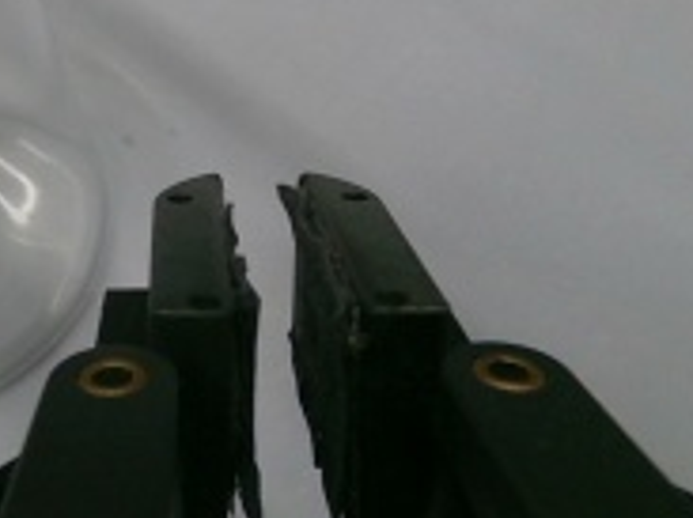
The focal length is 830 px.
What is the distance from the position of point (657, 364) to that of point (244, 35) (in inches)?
4.36

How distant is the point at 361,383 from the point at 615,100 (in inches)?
5.37

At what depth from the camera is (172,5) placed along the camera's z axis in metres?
0.20

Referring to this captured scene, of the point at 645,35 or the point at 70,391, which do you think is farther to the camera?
the point at 645,35

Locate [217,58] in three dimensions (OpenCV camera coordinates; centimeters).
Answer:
(-3.0, -4.7, 18.9)

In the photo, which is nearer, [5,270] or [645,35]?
[5,270]

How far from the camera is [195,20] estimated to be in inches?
7.64

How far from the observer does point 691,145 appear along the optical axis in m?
0.18

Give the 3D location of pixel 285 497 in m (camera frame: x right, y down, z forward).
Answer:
(-0.011, 0.041, 0.148)

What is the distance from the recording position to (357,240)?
85mm

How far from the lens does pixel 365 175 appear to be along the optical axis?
17.7 centimetres

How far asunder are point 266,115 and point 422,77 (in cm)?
3.6

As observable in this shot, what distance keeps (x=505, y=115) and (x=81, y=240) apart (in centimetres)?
9.5

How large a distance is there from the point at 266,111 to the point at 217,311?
4.66 inches

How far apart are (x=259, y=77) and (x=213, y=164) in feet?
0.09

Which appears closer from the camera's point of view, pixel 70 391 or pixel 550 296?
pixel 70 391

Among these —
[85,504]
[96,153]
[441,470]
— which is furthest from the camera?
[96,153]

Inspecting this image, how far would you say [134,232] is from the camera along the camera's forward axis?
168 millimetres

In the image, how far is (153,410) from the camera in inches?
2.53

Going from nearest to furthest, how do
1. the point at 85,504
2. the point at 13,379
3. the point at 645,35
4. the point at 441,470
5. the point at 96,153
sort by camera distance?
the point at 85,504, the point at 441,470, the point at 13,379, the point at 96,153, the point at 645,35

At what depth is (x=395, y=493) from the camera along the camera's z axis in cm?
7.8

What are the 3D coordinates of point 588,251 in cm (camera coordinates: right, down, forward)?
(4.6, -0.2, 17.3)

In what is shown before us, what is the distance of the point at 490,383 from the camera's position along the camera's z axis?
7.2cm
